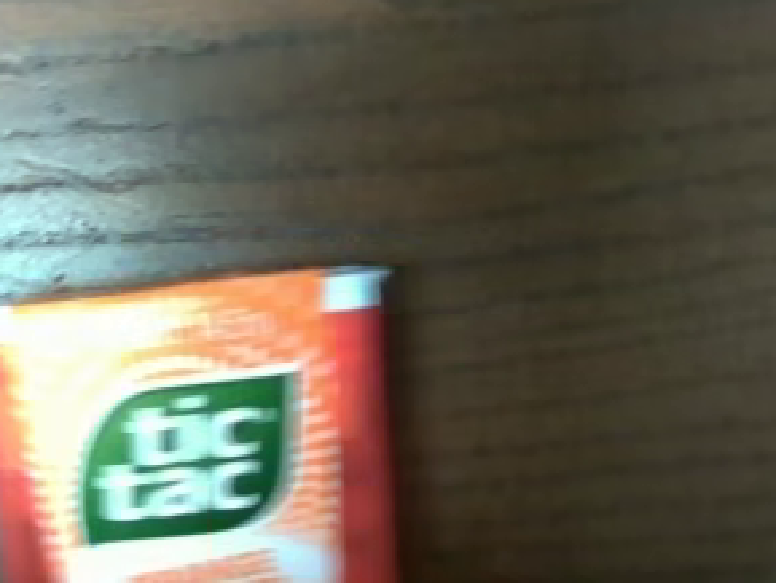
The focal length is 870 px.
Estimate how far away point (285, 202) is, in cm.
9.1
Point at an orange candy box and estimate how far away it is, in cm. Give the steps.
Location: (186, 554)
Endpoints: (3, 575), (392, 558)
Size in the image = √((392 − 3)² + (575 − 558)²) = 389 px
Real size ≈ 3.7 cm
Distance = focal length × real size / size in the image = 870 × 3.7 / 389 = 8.3 cm
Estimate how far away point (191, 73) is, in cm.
8.9
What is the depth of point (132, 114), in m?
0.089
